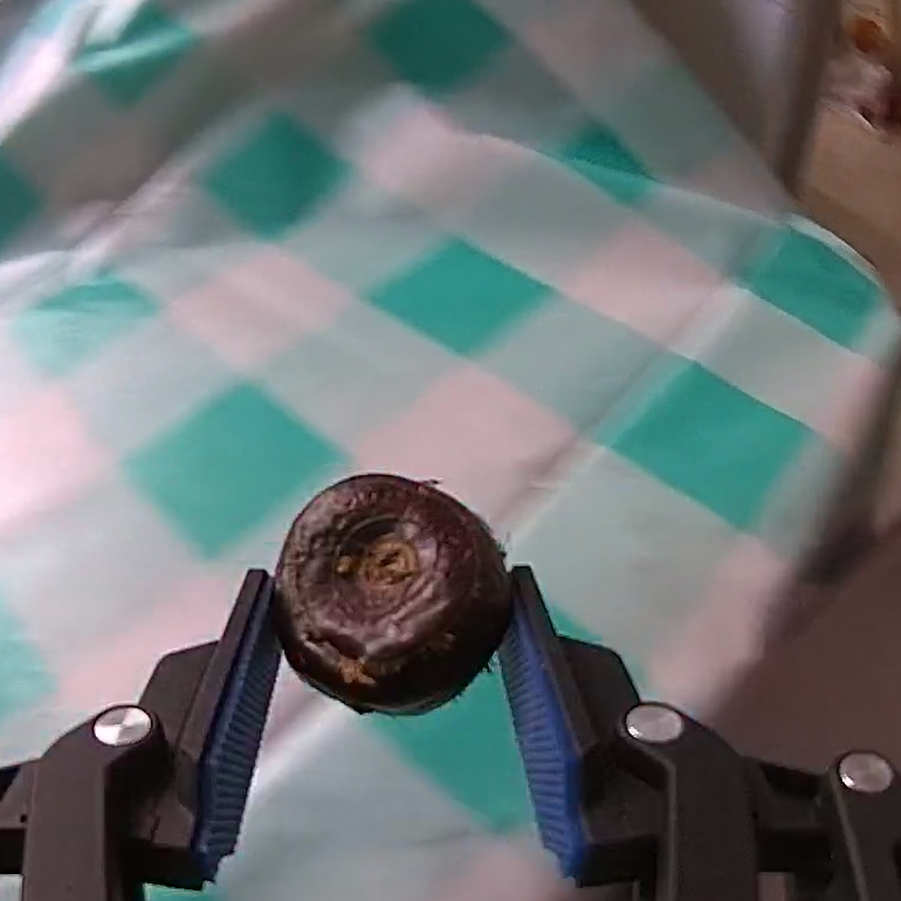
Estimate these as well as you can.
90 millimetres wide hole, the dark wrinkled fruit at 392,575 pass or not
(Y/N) Y
